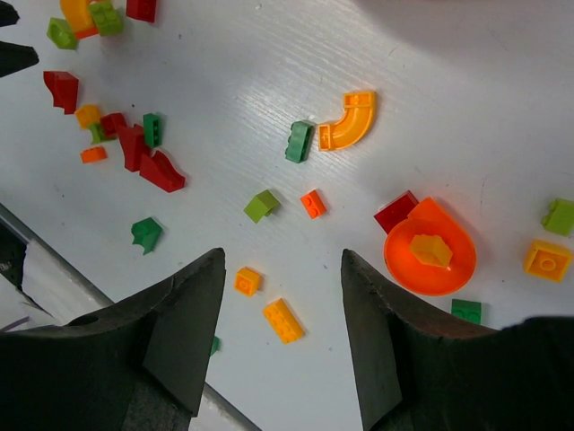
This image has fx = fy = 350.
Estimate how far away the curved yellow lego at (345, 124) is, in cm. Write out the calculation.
True size ≈ 4.2 cm
Endpoints: (325, 150), (373, 91)
Size in the image = √((373 - 325)² + (150 - 91)²) = 76 px
Depth = focal length × true size / size in the image = 350 × 4.2 / 76 = 19.3 cm
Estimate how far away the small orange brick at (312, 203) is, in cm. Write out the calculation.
True size ≈ 1.5 cm
Endpoints: (307, 194), (320, 215)
Size in the image = √((320 - 307)² + (215 - 194)²) = 25 px
Depth = focal length × true size / size in the image = 350 × 1.5 / 25 = 21.0 cm
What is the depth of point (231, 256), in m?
0.278
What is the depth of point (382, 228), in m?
0.205
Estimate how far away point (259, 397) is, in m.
0.317
